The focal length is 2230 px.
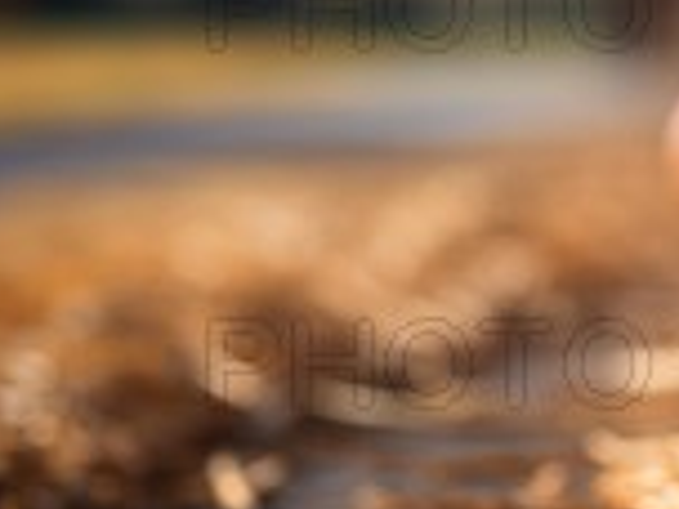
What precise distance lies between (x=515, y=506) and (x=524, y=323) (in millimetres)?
2406

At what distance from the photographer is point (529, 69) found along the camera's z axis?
58.3 meters

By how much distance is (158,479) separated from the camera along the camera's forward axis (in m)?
3.67

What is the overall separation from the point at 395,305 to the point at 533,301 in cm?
37

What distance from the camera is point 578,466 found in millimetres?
3547

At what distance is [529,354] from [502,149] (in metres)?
10.6

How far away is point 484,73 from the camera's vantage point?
55.3 meters

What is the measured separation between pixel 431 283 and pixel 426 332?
1027 mm

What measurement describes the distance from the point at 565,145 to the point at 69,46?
3258cm

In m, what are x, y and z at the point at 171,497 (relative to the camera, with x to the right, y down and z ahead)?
(-0.26, 0.38, 3.54)

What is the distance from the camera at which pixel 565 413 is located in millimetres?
4135

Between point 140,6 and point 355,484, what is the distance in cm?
5040

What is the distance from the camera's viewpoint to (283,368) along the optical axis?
4794 millimetres

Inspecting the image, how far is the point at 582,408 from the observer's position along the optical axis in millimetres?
4165

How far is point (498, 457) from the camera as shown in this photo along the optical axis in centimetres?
362

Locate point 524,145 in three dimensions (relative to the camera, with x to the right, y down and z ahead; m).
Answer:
(1.34, -0.79, 16.14)

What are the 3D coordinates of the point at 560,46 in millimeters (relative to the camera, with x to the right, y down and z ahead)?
(7140, -6737, 72105)

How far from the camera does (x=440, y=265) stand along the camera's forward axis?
6.84 meters
